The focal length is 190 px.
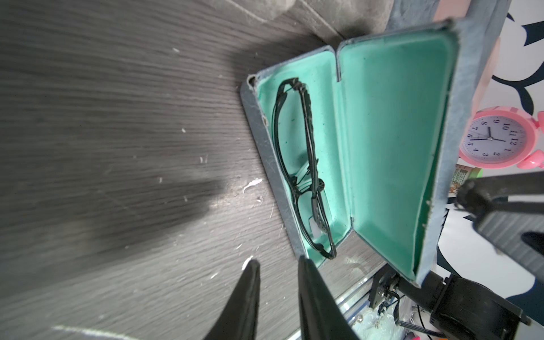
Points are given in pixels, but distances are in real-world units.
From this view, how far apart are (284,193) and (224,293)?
0.268 feet

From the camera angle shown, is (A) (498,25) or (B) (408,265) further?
(A) (498,25)

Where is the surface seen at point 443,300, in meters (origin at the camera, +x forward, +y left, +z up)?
(0.301, -0.266, -0.204)

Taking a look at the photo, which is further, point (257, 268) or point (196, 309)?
point (196, 309)

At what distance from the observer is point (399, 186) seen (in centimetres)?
11.8

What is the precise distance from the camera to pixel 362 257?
272 mm

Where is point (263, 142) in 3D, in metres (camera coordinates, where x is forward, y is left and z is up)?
(0.112, 0.007, 0.012)

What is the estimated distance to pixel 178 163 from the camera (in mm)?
96

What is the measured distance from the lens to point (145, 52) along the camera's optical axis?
7.8cm

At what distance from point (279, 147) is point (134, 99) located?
0.077m

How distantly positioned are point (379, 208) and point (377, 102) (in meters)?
0.079

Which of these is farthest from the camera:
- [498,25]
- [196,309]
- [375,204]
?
[498,25]

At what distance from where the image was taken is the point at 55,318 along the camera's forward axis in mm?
83

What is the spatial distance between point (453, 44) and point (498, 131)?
0.435 metres

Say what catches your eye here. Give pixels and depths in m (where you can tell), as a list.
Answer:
- upright hinged lid (391, 148): 0.112 m
- black glasses (306, 165)

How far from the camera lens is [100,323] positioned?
0.094m

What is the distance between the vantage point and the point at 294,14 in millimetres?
111

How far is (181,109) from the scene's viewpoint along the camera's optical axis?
0.300ft
